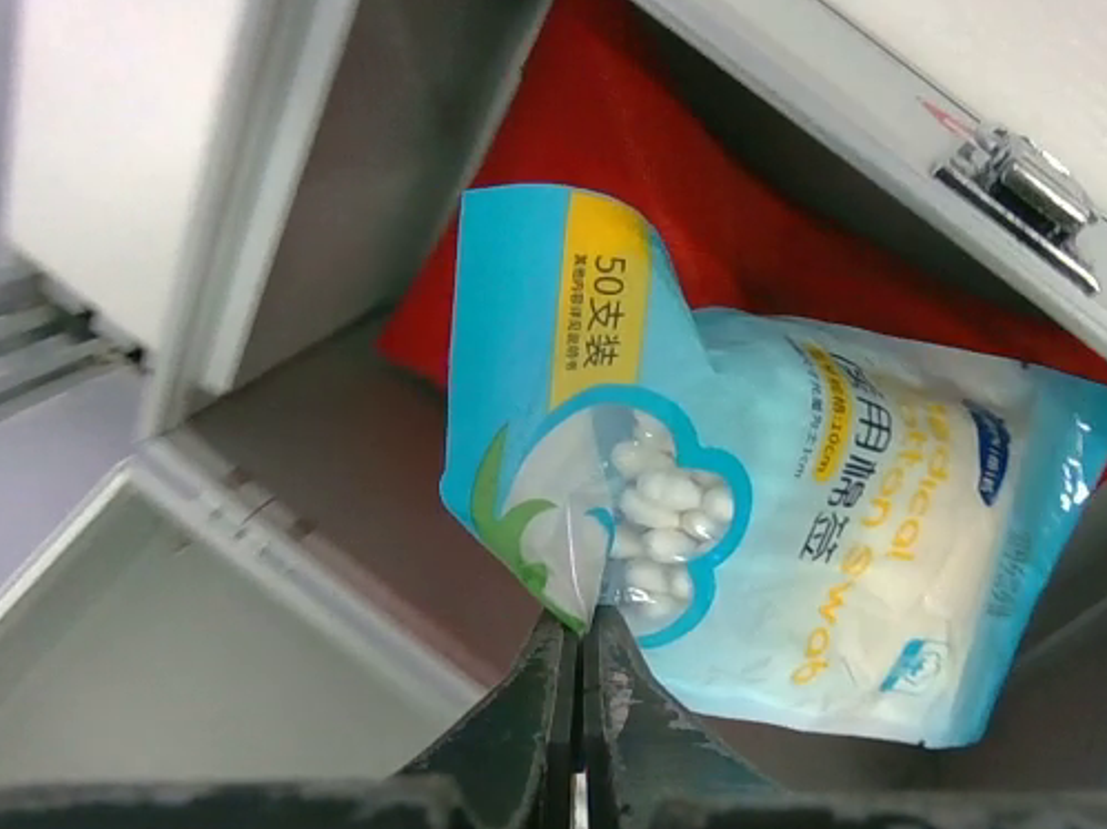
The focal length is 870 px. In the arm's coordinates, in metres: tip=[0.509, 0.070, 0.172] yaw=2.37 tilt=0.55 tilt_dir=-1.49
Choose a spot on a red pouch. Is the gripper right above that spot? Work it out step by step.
Red pouch: pixel (628, 176)
Where the gripper would land: (786, 343)
Offset right in the image ≈ -0.023 m
Offset up in the image ≈ 0.059 m
Image right, in the arm's axes = (cos(yaw), sin(yaw)) = (cos(2.37), sin(2.37)) = (-0.717, 0.697)
Image up, in the arm's axes = (-sin(yaw), cos(yaw)) = (-0.697, -0.717)
Move = offset right * image right + offset up * image up = -0.023 * (-0.717, 0.697) + 0.059 * (-0.697, -0.717) = (-0.025, -0.058) m
Target = tip + move = (0.509, 0.070) + (-0.025, -0.058) = (0.484, 0.012) m
Length of the move = sqrt((-0.025)^2 + (-0.058)^2) = 0.063 m
Lined up (within 0.02 m)? 0.063 >= 0.02, so no
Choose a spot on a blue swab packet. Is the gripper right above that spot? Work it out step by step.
Blue swab packet: pixel (826, 530)
Where the gripper would land: (786, 343)
Offset right in the image ≈ 0.035 m
Offset up in the image ≈ 0.010 m (as if seen from straight overhead; perspective puts the point's pixel below the landing spot)
Image right, in the arm's axes = (cos(yaw), sin(yaw)) = (cos(2.37), sin(2.37)) = (-0.717, 0.697)
Image up, in the arm's axes = (-sin(yaw), cos(yaw)) = (-0.697, -0.717)
Move = offset right * image right + offset up * image up = 0.035 * (-0.717, 0.697) + 0.010 * (-0.697, -0.717) = (-0.032, 0.017) m
Target = tip + move = (0.509, 0.070) + (-0.032, 0.017) = (0.477, 0.087) m
Length of the move = sqrt((-0.032)^2 + 0.017^2) = 0.036 m
Lined up (within 0.02 m)? 0.036 >= 0.02, so no
